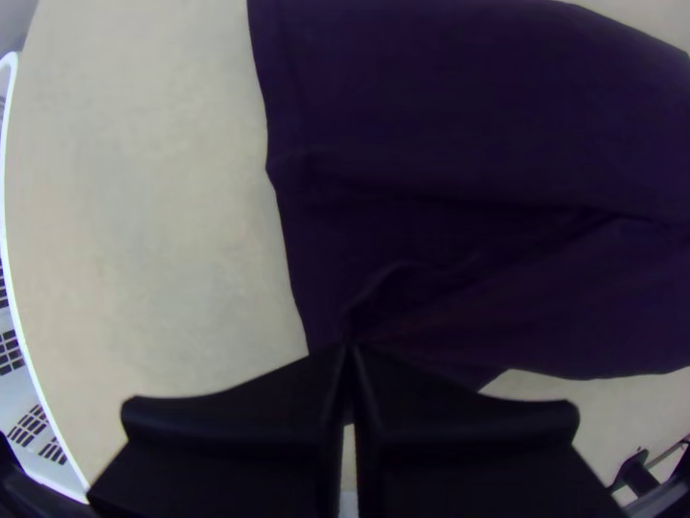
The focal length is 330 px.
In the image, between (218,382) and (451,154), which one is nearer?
(451,154)

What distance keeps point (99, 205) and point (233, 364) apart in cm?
14.1

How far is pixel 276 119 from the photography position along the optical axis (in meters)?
0.161

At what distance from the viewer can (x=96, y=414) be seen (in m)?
0.201

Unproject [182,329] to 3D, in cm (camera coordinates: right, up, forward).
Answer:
(-10.2, -4.4, 18.6)

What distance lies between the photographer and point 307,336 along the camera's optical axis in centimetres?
18.3

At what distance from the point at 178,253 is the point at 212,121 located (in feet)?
0.264

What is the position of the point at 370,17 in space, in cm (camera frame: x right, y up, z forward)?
(1.4, 13.2, 14.6)

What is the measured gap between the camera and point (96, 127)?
16.9cm

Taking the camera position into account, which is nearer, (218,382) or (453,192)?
(453,192)

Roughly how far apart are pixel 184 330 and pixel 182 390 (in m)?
0.046

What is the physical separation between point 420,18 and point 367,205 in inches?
4.41

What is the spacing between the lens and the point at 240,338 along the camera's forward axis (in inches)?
7.33

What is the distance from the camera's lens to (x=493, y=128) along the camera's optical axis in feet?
0.499

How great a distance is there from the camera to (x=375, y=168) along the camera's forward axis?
15.6 centimetres

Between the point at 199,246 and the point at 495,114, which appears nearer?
the point at 495,114

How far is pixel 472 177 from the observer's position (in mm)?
152

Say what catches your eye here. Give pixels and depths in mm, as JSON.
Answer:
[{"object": "dark t-shirt", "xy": [504, 126], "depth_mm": 152}]
